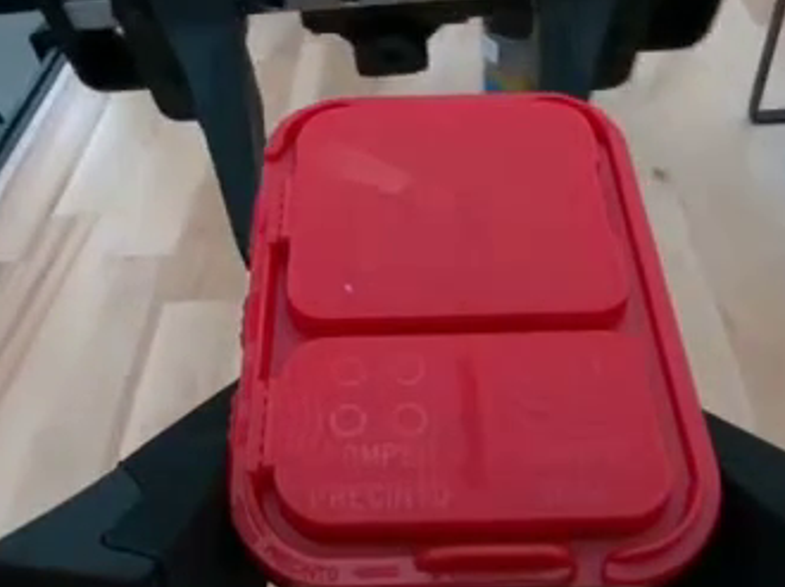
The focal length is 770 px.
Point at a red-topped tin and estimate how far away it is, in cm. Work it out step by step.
Pixel: (469, 447)
Endpoints: (246, 354), (679, 342)
Size in pixels = √((679 - 246)² + (354 - 342)²) = 433 px
Physical size ≈ 4.6 cm
Depth = focal length · physical size / size in pixels = 770 · 4.6 / 433 = 8.2 cm
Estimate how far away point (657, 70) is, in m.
0.483
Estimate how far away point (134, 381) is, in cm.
36.1
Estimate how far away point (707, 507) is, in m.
0.072
